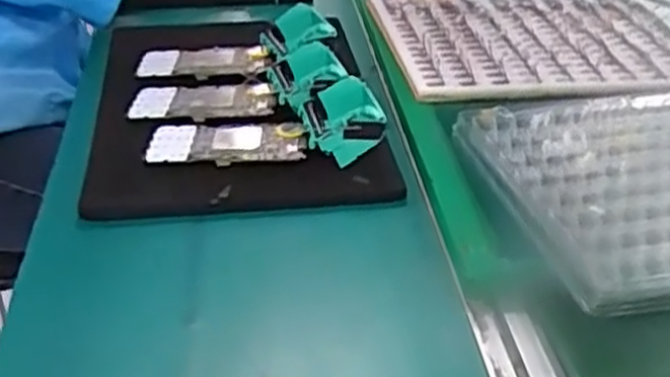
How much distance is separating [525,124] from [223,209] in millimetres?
266

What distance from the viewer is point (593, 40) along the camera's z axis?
0.851 m

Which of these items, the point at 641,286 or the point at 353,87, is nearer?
the point at 641,286

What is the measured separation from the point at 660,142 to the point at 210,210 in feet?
1.233

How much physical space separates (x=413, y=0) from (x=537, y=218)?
18.19 inches

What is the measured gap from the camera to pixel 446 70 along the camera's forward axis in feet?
2.516

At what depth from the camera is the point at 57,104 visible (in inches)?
39.71

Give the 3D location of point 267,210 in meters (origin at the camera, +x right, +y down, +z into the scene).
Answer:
(-0.054, 0.017, 0.599)

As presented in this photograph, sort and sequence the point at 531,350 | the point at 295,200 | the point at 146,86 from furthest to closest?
the point at 146,86
the point at 295,200
the point at 531,350

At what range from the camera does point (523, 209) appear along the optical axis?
0.559 meters

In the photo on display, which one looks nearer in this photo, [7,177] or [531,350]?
[531,350]

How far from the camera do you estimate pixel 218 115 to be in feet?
2.286

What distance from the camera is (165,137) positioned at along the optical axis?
0.667 meters

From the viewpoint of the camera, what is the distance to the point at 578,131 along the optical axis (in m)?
0.658

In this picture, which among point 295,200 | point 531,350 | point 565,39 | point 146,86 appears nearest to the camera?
point 531,350

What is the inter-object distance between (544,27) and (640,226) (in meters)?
0.391

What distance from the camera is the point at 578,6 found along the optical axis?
0.928 metres

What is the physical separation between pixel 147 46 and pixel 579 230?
519 millimetres

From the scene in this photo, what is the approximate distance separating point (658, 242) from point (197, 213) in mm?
334

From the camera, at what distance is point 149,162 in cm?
63.8

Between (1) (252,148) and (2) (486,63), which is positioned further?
(2) (486,63)

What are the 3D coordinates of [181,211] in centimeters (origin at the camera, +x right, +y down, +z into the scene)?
(-12.0, 1.8, 58.9)

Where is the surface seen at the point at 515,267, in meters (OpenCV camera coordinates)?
(0.121, 0.053, 0.516)
